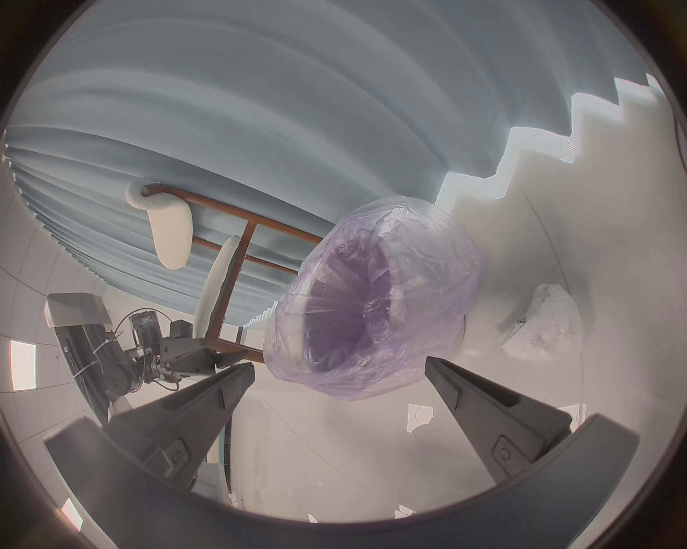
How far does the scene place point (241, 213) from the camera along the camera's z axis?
0.504 m

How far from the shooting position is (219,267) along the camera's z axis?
408 millimetres

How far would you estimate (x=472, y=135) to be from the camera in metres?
0.240

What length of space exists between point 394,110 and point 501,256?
35.0cm

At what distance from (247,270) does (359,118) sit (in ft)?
2.674

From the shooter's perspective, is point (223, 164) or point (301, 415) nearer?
point (223, 164)

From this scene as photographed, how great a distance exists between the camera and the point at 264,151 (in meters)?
0.365

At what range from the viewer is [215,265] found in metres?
0.408

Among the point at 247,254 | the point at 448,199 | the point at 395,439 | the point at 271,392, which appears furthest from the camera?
the point at 271,392

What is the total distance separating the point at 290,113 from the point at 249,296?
118.9 centimetres

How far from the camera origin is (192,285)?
1038 millimetres

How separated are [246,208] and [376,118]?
1.406 feet

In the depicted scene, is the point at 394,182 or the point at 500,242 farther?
the point at 394,182

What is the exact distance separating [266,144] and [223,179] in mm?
172

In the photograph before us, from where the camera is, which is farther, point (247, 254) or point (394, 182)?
point (247, 254)

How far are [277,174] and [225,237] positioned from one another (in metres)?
0.437

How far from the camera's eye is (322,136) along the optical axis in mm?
287

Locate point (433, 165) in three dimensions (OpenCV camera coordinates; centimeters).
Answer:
(22.5, -27.0, 39.0)

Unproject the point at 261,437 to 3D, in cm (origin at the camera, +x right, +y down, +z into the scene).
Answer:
(-58.7, 116.9, 100.6)

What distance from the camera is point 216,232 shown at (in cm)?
66.1

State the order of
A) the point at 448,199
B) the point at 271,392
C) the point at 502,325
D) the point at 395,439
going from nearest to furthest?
the point at 502,325
the point at 395,439
the point at 448,199
the point at 271,392

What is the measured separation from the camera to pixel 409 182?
40.0 cm

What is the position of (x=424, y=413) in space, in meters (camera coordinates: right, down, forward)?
(0.169, 0.284, 0.309)
